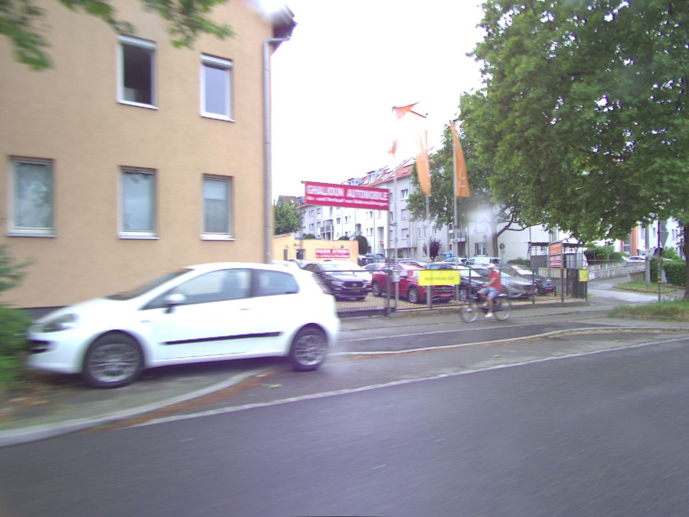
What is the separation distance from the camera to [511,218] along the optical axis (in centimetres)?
3983

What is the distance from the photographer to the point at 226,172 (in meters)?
11.1

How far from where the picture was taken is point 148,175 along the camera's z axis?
33.7 feet

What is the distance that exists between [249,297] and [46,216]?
21.3 feet

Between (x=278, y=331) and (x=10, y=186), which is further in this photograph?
(x=10, y=186)

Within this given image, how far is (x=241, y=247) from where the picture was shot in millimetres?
11256

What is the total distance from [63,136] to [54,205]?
1496 mm

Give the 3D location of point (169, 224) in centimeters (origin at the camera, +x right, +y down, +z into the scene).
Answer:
(-428, -79, 1033)

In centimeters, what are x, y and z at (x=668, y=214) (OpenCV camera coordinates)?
(869, -114, 1143)

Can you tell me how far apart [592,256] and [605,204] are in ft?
126

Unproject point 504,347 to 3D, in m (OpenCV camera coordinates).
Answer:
(2.94, 1.57, 7.78)

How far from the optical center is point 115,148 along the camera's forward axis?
9.73m

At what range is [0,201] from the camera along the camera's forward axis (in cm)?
869

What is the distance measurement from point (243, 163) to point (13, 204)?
509 centimetres

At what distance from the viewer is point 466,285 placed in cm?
1585

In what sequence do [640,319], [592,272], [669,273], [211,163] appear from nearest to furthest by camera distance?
[211,163]
[640,319]
[669,273]
[592,272]

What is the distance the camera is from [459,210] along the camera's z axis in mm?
44645

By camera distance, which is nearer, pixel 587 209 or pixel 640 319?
pixel 640 319

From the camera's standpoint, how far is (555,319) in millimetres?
11941

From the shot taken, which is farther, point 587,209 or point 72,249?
point 587,209

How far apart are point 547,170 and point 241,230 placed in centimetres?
1233

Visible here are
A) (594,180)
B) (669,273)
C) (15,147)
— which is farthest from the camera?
(669,273)

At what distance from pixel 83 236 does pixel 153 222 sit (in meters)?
1.52
